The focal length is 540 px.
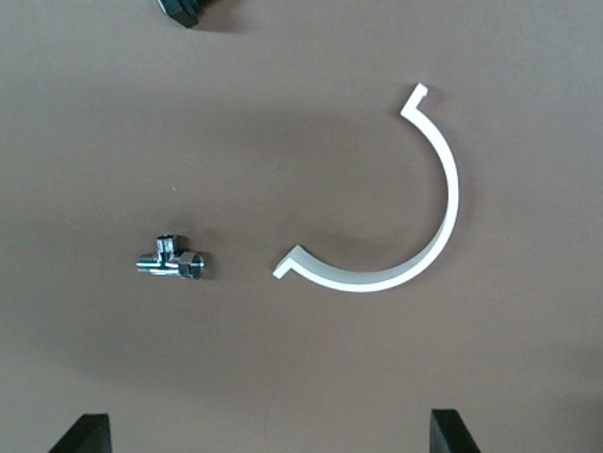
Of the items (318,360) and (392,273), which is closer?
(392,273)

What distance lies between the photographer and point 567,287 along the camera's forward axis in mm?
416

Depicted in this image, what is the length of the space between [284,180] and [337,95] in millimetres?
82

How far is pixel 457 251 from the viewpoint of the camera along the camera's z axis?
1.408 ft

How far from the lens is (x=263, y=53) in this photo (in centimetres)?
42.3

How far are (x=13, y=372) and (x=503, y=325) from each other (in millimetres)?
505

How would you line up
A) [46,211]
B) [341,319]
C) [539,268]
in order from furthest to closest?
1. [46,211]
2. [341,319]
3. [539,268]

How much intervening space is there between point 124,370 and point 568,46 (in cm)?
48.6

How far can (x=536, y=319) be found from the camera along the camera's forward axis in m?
0.429

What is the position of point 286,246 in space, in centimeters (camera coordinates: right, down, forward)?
(-1.3, 1.7, 46.4)

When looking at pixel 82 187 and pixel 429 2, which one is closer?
pixel 429 2

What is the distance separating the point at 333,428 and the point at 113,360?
0.230m

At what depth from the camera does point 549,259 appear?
41.3cm

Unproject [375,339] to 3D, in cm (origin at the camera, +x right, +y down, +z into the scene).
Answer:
(6.4, 9.8, 46.9)

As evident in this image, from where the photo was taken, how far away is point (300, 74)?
0.420 metres

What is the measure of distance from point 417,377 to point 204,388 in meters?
0.206

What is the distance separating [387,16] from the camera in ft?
1.288

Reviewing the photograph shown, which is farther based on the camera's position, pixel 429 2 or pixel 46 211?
pixel 46 211

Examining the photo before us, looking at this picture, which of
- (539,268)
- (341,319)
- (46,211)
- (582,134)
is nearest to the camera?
(582,134)

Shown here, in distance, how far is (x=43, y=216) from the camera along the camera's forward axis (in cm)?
51.8

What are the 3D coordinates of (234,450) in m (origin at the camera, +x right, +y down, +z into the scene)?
(-0.067, 0.224, 0.541)

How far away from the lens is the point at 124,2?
439mm

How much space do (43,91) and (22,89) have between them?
0.022 meters
